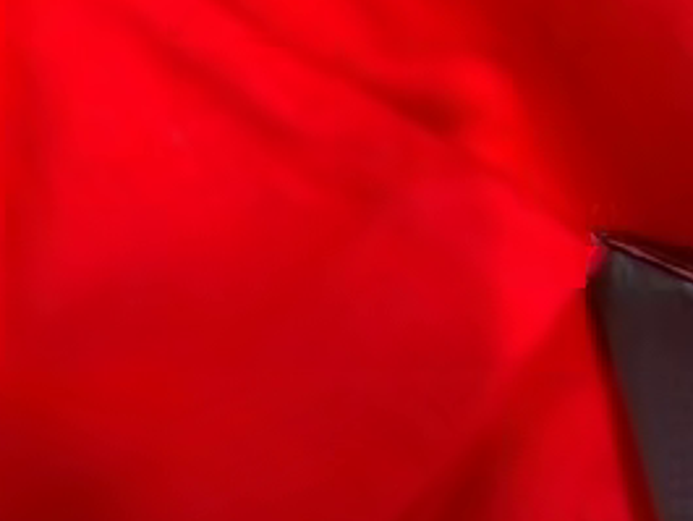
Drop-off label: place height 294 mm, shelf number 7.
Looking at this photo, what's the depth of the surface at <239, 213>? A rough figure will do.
101 mm

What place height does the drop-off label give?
The label gives a place height of 294 mm.

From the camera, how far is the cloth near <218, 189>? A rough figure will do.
103 mm

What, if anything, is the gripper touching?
The dark tip at the right edge appears to be touching red fabric.

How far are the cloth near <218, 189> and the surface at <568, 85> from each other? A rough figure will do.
35 mm

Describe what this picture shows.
A close-up of bright red fabric fills most of the view, with a dark grey pointed piece at the right edge.

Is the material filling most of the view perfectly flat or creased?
Softly creased

